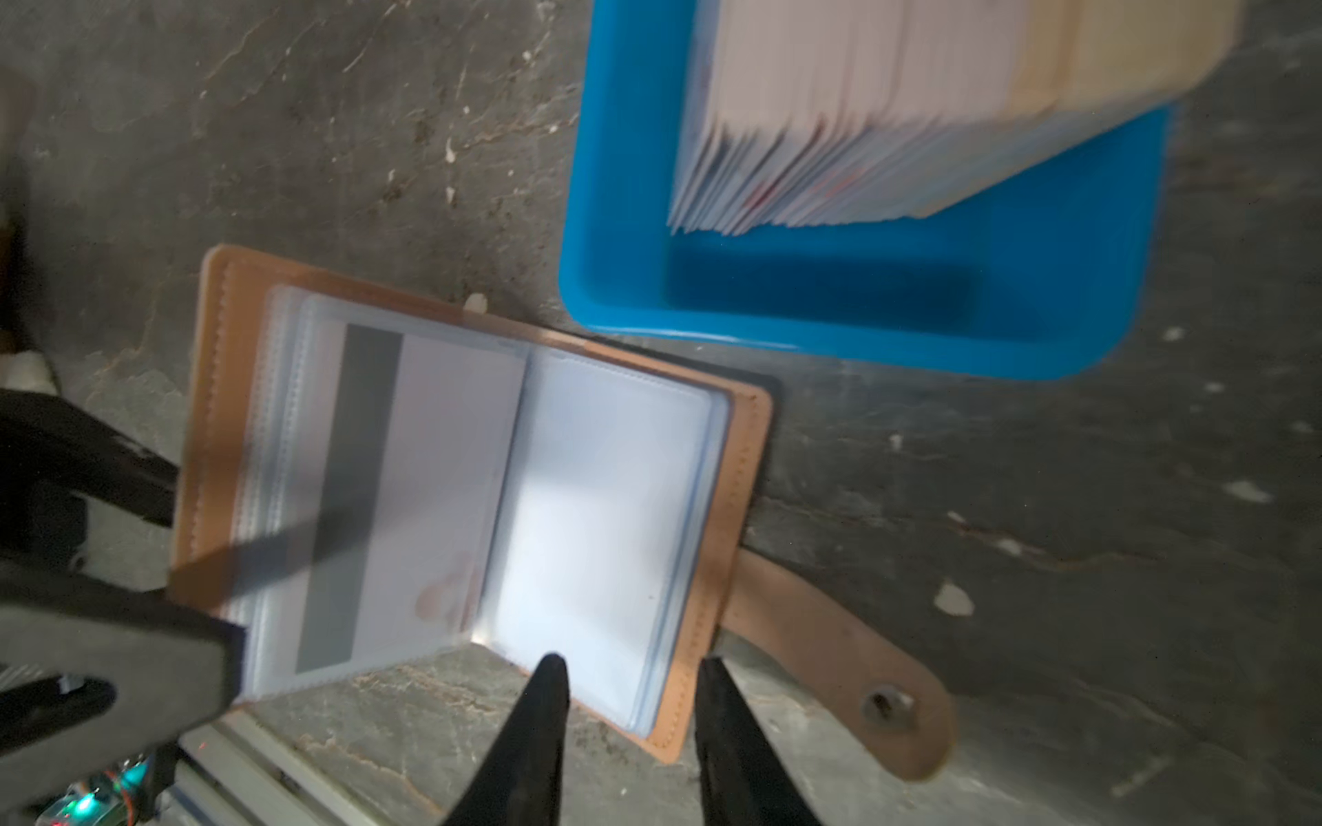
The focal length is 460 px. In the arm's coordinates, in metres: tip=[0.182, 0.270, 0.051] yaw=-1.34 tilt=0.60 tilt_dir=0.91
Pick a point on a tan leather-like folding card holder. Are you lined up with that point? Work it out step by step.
Tan leather-like folding card holder: at (741, 487)
Where the gripper would land if lowered straight down: (692, 607)
Gap right in the image: about 0.013 m
Gap up in the image: about 0.032 m
Image right, in the arm's axes = (cos(yaw), sin(yaw)) = (cos(-1.34), sin(-1.34)) = (0.229, -0.973)
Image up, in the arm's axes = (-sin(yaw), cos(yaw)) = (0.973, 0.229)
Move = gap right * image right + gap up * image up = 0.013 * (0.229, -0.973) + 0.032 * (0.973, 0.229) = (0.034, -0.005) m
Goal = tip + move = (0.182, 0.270) + (0.034, -0.005) = (0.216, 0.265) m
Distance to move = sqrt(0.034^2 + (-0.005)^2) = 0.034 m
Lined up (within 0.02 m)? 0.034 >= 0.02, so no
